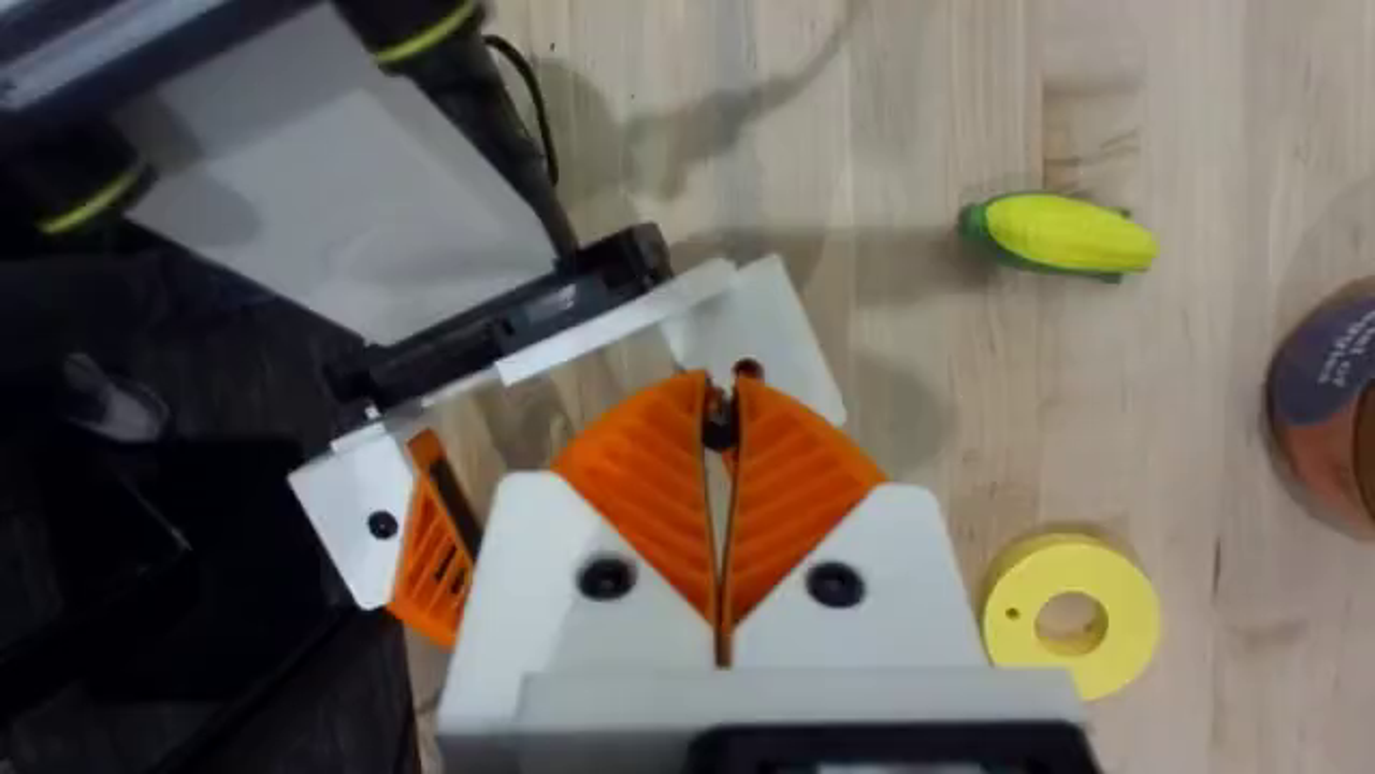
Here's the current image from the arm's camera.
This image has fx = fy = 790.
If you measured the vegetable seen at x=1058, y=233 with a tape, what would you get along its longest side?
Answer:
Around 0.091 m
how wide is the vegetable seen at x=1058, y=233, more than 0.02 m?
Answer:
Yes
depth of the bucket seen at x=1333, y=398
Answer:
Around 0.341 m
